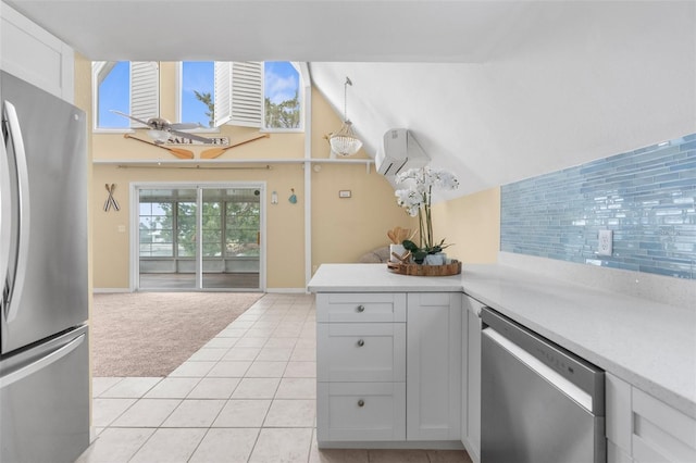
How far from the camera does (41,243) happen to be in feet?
4.35

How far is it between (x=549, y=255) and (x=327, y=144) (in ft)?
14.6

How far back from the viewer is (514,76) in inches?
63.0

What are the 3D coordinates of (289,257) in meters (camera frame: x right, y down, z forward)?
(-1.00, 0.44, 5.82)

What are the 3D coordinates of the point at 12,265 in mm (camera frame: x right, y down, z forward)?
(-1170, 119, 1179)

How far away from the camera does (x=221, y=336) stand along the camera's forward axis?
357 cm

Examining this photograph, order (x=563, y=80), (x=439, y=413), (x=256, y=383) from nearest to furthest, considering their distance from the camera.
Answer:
(x=563, y=80), (x=439, y=413), (x=256, y=383)

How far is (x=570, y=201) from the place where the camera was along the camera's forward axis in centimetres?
178

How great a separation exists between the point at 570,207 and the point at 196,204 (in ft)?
18.5

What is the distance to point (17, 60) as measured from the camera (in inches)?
53.0

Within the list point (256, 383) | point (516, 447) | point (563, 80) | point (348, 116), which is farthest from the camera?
point (348, 116)

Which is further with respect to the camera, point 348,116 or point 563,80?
point 348,116

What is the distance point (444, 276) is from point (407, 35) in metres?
1.25

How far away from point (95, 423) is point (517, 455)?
7.56ft

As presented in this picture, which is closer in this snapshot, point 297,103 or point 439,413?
point 439,413

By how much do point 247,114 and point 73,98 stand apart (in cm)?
417

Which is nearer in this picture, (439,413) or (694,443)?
(694,443)

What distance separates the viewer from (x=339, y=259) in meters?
5.86

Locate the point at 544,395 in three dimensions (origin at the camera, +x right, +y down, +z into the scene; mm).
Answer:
(555, 463, 956)

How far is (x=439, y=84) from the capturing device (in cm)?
220

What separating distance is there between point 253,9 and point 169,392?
96.4 inches

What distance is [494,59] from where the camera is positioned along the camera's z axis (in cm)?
164

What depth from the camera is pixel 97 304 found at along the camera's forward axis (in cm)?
488
